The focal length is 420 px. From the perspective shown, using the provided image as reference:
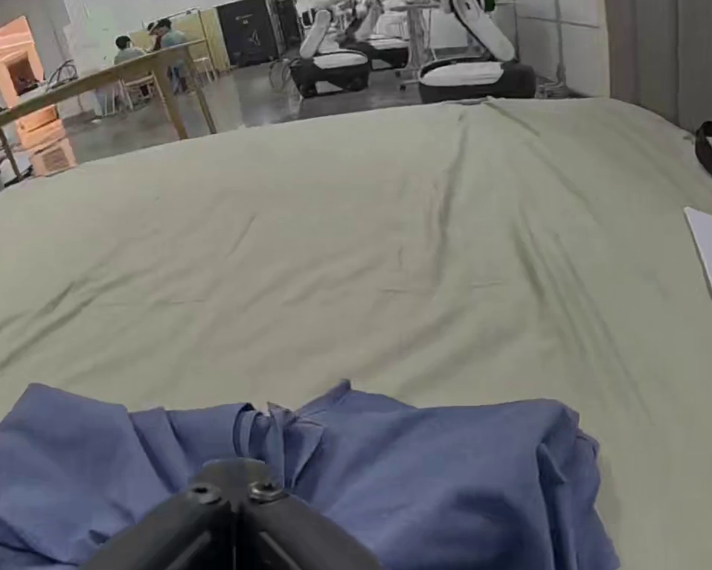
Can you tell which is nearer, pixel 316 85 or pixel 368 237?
pixel 368 237

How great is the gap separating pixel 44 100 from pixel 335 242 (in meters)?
2.06

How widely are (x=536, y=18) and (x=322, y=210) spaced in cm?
353.8

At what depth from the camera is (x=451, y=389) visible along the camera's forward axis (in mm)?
309

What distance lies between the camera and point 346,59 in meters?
3.45

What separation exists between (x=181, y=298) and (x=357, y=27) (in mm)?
5002

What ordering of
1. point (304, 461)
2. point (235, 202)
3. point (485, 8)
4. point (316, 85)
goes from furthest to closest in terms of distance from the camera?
point (316, 85)
point (485, 8)
point (235, 202)
point (304, 461)

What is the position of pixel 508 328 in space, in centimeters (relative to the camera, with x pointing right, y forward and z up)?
(13.3, 35.7, -3.6)

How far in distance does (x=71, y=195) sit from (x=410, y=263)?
0.87 meters

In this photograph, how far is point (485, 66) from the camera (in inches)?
88.15

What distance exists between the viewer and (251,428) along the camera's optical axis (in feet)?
0.72

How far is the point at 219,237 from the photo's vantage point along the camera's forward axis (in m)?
0.54

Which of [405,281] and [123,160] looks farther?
[123,160]

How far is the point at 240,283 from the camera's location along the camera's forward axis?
0.44 metres

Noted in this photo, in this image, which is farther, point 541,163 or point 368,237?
point 541,163

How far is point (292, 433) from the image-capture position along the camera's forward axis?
0.737 ft

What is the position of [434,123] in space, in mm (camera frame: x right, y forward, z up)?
(189, 900, 352)

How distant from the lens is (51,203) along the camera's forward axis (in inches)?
32.82

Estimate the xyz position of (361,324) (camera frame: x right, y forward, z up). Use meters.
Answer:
(0.006, 0.377, -0.034)

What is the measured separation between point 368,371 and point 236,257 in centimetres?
24.4

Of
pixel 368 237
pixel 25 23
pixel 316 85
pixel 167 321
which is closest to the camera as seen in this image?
pixel 167 321

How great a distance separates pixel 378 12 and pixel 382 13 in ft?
0.14

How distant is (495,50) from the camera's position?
7.345 ft
